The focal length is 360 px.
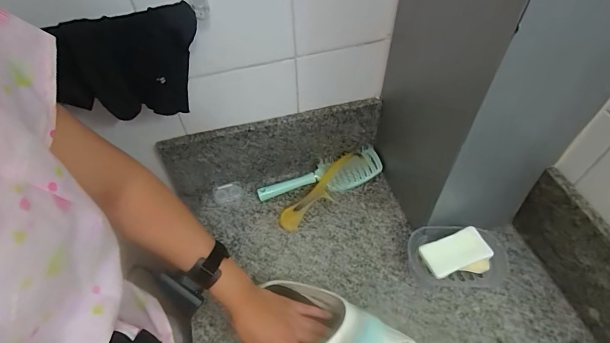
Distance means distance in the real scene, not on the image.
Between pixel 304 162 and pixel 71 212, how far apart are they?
1.604 feet

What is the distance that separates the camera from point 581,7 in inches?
14.42

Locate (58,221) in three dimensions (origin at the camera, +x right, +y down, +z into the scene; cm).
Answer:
(-18.4, 3.7, 27.0)

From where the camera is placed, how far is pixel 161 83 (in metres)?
0.443

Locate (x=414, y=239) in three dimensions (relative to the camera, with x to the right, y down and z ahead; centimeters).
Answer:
(18.5, 11.5, 62.0)

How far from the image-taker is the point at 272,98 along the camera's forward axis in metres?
0.610

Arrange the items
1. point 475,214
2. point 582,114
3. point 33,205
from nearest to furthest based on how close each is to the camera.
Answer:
1. point 33,205
2. point 582,114
3. point 475,214

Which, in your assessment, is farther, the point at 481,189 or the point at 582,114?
the point at 481,189

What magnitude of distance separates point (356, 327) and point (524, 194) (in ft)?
1.200

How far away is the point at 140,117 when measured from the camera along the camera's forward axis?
55.5cm

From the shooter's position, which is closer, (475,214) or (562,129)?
(562,129)

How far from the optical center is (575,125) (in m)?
0.503

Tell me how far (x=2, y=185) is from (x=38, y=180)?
0.024 meters

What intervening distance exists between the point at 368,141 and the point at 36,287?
60.2cm

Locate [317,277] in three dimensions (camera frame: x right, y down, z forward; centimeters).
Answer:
(2.1, 18.0, 61.7)

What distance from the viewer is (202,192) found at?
2.372 ft

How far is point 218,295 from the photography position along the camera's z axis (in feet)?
1.562

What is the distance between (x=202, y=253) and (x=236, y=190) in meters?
0.267

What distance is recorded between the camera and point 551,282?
1.982 ft

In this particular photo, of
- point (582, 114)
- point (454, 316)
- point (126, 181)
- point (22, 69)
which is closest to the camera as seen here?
point (22, 69)

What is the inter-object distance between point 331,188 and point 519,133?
0.322 meters

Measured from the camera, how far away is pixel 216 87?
1.837 ft
